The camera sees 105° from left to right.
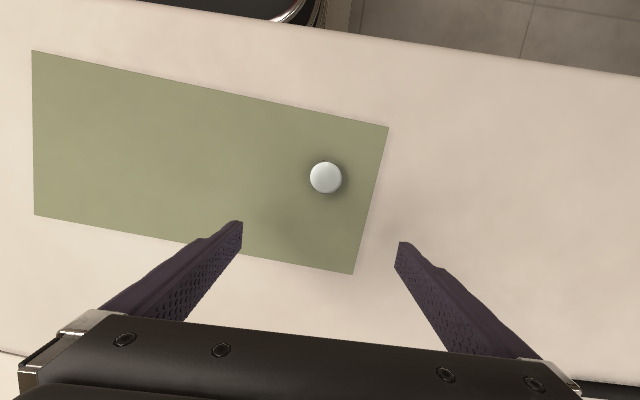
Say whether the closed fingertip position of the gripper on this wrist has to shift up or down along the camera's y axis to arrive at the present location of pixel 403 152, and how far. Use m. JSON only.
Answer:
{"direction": "up", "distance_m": 0.085}

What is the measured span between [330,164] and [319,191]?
0.092ft

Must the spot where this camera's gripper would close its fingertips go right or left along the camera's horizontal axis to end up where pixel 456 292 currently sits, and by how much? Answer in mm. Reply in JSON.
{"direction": "right", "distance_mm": 72}

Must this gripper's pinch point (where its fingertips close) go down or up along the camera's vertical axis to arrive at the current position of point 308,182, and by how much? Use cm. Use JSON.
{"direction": "up", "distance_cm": 5.5}

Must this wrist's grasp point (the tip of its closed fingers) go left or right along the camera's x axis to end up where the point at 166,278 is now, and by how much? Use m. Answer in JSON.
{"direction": "left", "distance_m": 0.067}

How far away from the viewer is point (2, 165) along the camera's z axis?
0.816 ft

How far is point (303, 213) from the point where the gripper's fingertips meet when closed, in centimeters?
5.9

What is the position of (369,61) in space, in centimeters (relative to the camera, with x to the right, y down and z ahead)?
(4.7, -13.0, 23.2)

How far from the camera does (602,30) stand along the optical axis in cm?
89.6

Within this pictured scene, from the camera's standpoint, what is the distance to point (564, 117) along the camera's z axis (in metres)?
0.24

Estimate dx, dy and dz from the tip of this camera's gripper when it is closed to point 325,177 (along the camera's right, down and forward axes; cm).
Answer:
(0.5, -5.9, 3.2)

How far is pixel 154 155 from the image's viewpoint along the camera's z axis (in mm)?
245

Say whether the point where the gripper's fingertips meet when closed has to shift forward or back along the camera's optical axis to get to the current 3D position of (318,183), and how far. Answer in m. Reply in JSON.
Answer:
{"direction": "forward", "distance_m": 0.033}

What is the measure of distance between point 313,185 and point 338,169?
0.03 meters

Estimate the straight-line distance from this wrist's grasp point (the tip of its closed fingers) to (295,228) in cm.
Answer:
6.1

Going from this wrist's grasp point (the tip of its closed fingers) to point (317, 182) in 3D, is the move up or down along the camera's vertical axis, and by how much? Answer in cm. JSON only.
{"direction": "up", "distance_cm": 5.4}

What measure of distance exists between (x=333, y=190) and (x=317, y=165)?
0.03 m

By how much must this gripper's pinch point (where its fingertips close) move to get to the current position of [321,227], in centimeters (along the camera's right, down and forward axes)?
(0.1, -0.8, 5.5)

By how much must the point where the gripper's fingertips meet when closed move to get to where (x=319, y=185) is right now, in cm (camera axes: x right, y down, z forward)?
(-0.1, -5.1, 3.3)

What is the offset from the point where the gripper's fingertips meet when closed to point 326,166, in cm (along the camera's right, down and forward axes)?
(0.6, -6.9, 3.0)
